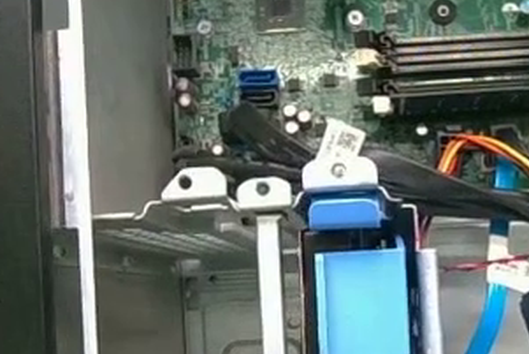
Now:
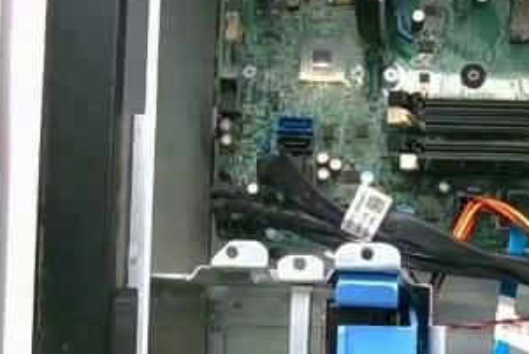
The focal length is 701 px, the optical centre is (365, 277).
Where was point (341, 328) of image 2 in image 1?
[319, 256]
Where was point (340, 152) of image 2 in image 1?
[308, 104]
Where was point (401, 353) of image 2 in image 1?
[389, 276]
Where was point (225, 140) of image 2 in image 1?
[184, 100]
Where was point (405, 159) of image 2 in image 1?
[377, 102]
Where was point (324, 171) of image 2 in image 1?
[292, 124]
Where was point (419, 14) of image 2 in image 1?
out of view
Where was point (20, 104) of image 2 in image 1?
out of view
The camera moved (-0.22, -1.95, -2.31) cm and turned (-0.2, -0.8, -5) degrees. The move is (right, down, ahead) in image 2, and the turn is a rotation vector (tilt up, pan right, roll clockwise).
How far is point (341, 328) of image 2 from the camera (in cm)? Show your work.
Match in image 1: (319, 256)
Lens distortion: small
Corrected for the turn = (319, 256) rotated by (0.2, 0.8, 5) degrees = (331, 250)
Parallax in y = 250 − 328 = -78 px
Pixels from centre = 250 − 277 = -27 px
Depth = (focal length × move down − pixels from centre × move ahead) / parallax = (701 × (-1.95) − (-27) × (-2.31)) / (-78) = (-1366.95 − 62.37) / (-78) = -1429.32 / (-78) = 18.3 cm
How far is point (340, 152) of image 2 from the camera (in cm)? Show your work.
Match in image 1: (308, 104)
Lens distortion: small
Corrected for the turn = (308, 104) rotated by (0.2, 0.8, 5) degrees = (333, 98)
Parallax in y = 98 − 152 = -54 px
Pixels from centre = 98 − 277 = -179 px
Depth = (focal length × move down − pixels from centre × move ahead) / parallax = (701 × (-1.95) − (-179) × (-2.31)) / (-54) = (-1366.95 − 413.49) / (-54) = -1780.44 / (-54) = 33.0 cm
